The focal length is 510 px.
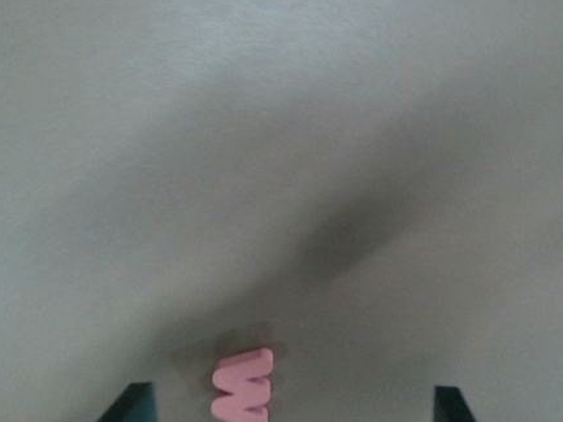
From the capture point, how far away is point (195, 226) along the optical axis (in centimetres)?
20.2

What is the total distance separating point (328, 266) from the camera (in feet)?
0.670

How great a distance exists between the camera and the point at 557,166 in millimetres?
191

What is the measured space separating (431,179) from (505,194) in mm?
31

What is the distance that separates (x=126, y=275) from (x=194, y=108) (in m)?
0.072

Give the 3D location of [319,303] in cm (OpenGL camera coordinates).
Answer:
(1.6, -3.8, -20.8)

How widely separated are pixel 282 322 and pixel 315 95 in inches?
3.68

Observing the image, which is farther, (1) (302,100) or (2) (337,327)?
(2) (337,327)

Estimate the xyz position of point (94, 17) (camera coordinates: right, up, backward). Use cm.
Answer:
(-6.6, 6.9, -18.5)

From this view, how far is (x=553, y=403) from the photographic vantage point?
0.216m

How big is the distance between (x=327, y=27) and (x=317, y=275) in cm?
9.6

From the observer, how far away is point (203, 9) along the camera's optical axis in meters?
0.183

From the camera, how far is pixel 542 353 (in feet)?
0.690

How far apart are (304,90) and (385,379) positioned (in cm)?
12.7

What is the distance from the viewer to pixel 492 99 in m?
0.186

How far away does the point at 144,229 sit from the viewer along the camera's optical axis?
20.3cm

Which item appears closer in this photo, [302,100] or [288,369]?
[302,100]

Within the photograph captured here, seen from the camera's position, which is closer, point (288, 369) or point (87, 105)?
point (87, 105)

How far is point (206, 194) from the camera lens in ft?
0.652

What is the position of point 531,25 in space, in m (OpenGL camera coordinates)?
(0.093, 0.070, -0.179)

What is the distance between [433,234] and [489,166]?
35mm
